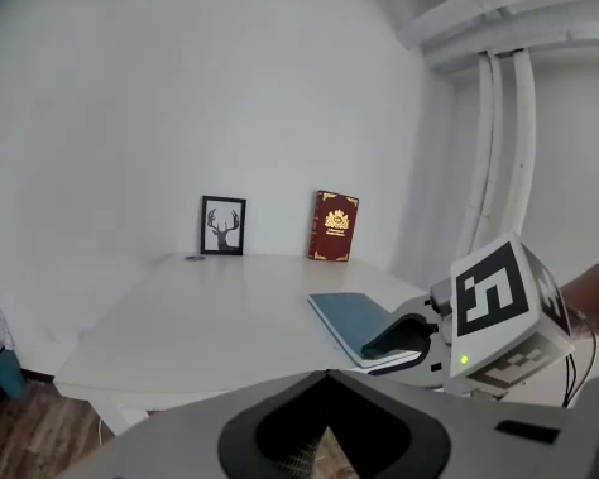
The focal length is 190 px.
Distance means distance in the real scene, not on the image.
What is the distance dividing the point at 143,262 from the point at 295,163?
0.64 metres

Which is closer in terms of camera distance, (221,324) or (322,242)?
(221,324)

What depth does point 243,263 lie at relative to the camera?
0.59 metres

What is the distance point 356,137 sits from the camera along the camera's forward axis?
0.75 meters

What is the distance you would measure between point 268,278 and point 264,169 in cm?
39.5

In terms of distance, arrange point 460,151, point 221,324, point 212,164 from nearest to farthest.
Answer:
1. point 221,324
2. point 212,164
3. point 460,151

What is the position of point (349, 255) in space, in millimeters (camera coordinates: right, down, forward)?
(226, 72, 843)

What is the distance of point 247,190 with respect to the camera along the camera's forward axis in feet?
2.19

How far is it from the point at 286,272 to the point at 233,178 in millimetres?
369

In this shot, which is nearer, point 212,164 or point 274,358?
point 274,358

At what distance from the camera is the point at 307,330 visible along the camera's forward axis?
0.930 feet

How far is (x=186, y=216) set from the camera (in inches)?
24.15

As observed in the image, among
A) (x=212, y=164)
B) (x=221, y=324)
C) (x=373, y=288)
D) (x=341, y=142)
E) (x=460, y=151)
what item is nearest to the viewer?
(x=221, y=324)

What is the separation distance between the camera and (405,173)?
2.803ft

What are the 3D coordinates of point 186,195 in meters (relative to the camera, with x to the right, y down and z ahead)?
(-0.375, -0.155, 0.602)

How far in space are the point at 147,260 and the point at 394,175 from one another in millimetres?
1079

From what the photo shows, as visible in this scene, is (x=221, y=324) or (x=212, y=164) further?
(x=212, y=164)

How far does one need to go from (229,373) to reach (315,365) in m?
0.11

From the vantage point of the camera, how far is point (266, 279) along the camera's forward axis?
1.567ft

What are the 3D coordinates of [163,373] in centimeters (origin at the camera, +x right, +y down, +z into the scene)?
(-16.5, 14.7, 16.5)

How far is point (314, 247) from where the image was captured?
0.74m

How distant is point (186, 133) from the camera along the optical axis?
56.2cm

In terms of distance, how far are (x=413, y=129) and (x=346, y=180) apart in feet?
1.62
